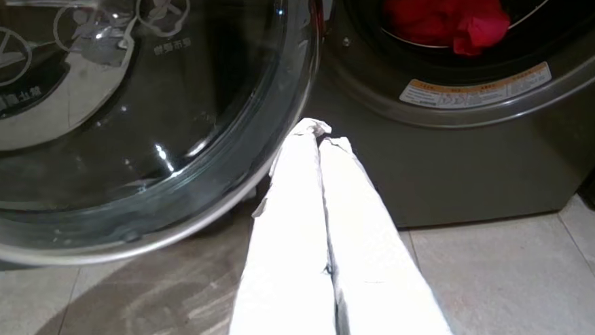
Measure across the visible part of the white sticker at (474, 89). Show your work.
Real size ~ 24.1 cm
Edges: (399, 99), (551, 79)
Size in the image = sqrt((551 - 399)**2 + (99 - 79)**2) = 153 px
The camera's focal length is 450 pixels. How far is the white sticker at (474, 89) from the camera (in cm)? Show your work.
Depth = focal length * real size / size in the image = 450 * 24.1 / 153 = 70.9 cm
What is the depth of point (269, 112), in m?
0.51
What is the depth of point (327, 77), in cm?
63.3
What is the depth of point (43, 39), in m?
0.38
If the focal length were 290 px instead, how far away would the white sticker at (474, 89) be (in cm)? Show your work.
Depth = focal length * real size / size in the image = 290 * 24.1 / 153 = 45.7 cm
